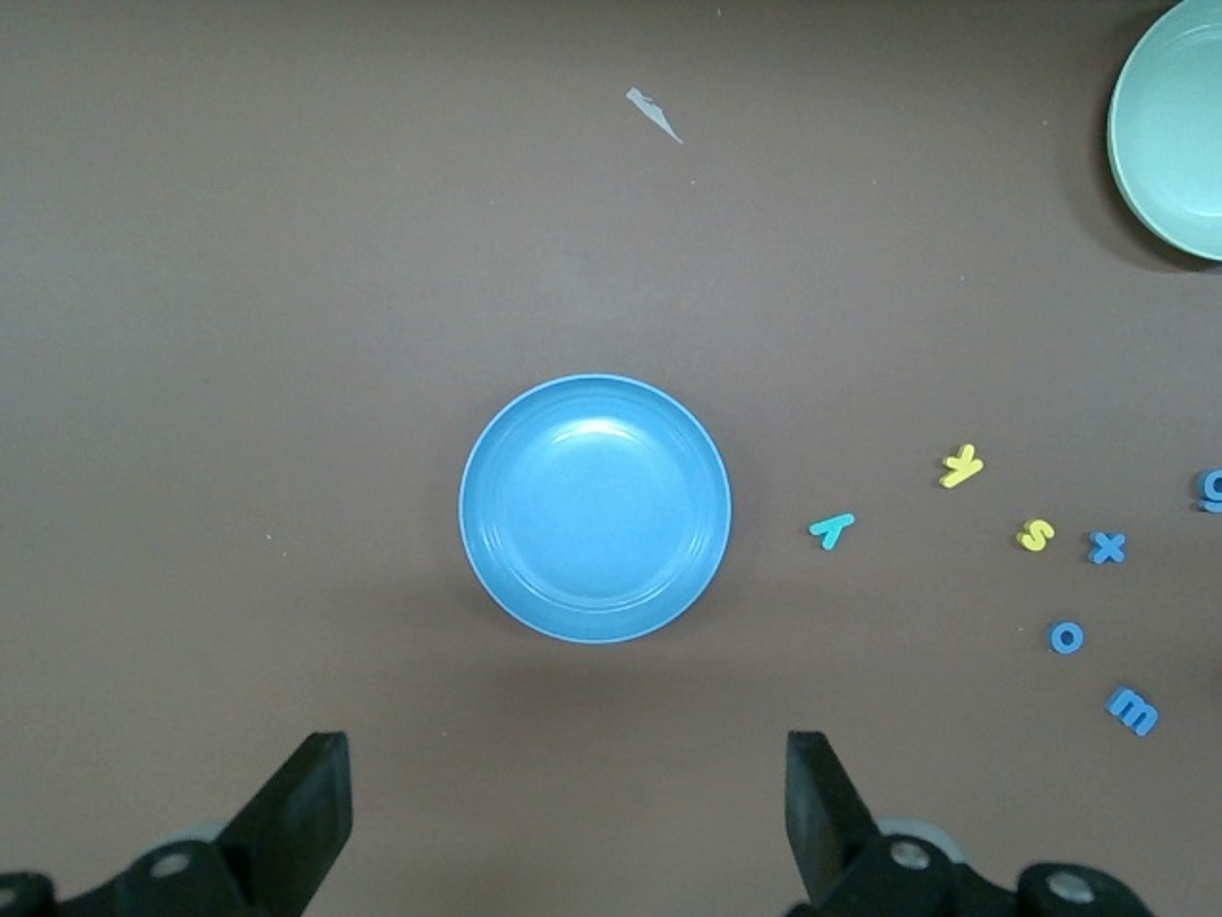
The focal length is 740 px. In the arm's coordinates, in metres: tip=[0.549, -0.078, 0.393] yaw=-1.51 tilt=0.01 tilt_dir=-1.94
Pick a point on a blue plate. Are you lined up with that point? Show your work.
Blue plate: pixel (596, 486)
Going straight down, the gripper lands at: (600, 502)
Offset right in the image: about -0.002 m
Offset up in the image: about 0.012 m
Image right, in the arm's axes = (cos(yaw), sin(yaw)) = (cos(-1.51), sin(-1.51)) = (0.061, -0.998)
Image up, in the arm's axes = (-sin(yaw), cos(yaw)) = (0.998, 0.061)
Move = offset right * image right + offset up * image up = -0.002 * (0.061, -0.998) + 0.012 * (0.998, 0.061) = (0.012, 0.003) m
New position = tip + move = (0.549, -0.078) + (0.012, 0.003) = (0.561, -0.075) m
Distance to move = sqrt(0.012^2 + 0.003^2) = 0.012 m
Lined up (within 0.02 m)? 0.012 < 0.02, so yes
